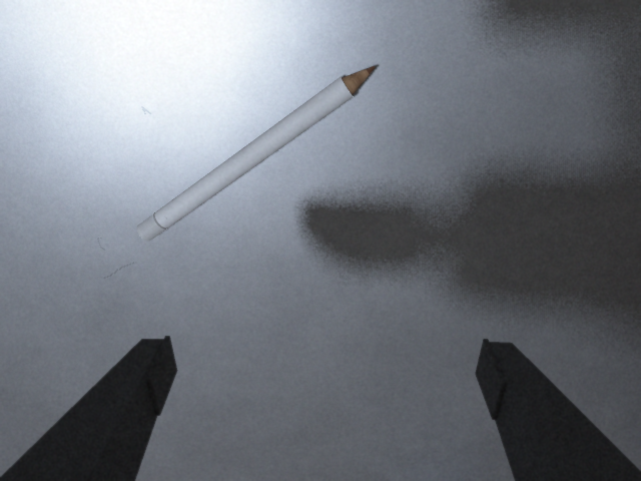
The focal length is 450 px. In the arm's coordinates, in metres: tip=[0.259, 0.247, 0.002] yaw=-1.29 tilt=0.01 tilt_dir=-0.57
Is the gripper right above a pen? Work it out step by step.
Pen: pixel (253, 153)
Where the gripper would land: (324, 201)
Offset right in the image ~ -0.029 m
Offset up in the image ~ 0.025 m
Image right, in the arm's axes = (cos(yaw), sin(yaw)) = (cos(-1.29), sin(-1.29)) = (0.277, -0.961)
Image up, in the arm's axes = (-sin(yaw), cos(yaw)) = (0.961, 0.277)
Move = offset right * image right + offset up * image up = -0.029 * (0.277, -0.961) + 0.025 * (0.961, 0.277) = (0.016, 0.035) m
New position = tip + move = (0.259, 0.247) + (0.016, 0.035) = (0.275, 0.282) m
Distance to move = sqrt(0.016**2 + 0.035**2) = 0.038 m
Lined up (within 0.02 m)? 0.038 >= 0.02, so no
